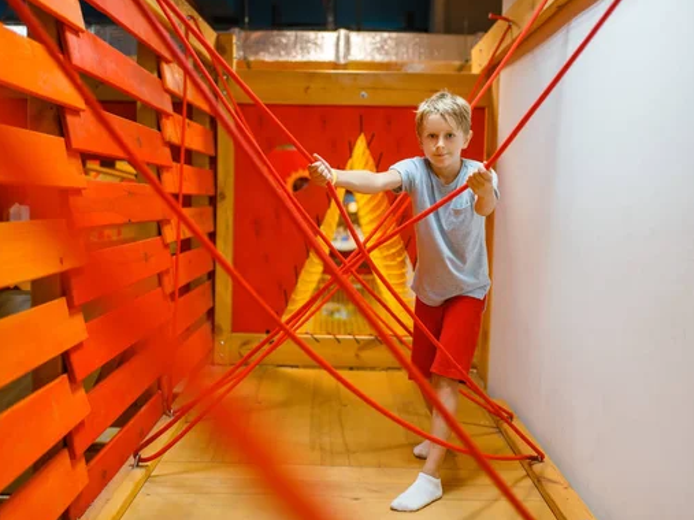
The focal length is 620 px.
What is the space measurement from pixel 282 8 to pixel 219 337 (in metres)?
2.64

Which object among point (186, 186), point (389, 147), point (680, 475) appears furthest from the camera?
point (389, 147)

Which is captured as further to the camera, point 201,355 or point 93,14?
point 93,14

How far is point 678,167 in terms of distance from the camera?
1.05m

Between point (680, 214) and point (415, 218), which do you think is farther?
point (415, 218)

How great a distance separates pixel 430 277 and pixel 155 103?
2.87ft

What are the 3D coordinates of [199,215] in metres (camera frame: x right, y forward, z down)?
(-0.52, 2.17, -0.16)

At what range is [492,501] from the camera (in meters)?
1.43

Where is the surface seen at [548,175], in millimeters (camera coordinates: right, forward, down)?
(535, 1682, -224)

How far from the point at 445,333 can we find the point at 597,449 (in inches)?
16.3

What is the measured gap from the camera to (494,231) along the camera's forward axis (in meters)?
2.22

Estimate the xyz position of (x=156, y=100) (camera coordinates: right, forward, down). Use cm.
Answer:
(-52, 170, -44)

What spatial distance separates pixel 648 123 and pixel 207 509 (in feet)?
3.83

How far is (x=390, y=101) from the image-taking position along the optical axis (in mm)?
2395

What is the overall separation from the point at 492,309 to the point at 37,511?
161 centimetres

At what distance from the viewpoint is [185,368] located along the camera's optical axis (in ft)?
7.05

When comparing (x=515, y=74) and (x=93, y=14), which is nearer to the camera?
(x=515, y=74)

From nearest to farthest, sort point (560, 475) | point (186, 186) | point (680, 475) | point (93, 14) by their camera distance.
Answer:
point (680, 475), point (560, 475), point (186, 186), point (93, 14)

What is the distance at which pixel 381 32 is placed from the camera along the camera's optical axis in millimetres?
3675

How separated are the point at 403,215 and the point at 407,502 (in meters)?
1.24

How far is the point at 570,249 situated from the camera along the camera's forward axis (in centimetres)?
151

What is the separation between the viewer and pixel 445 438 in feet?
5.10

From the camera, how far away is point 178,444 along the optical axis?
167cm
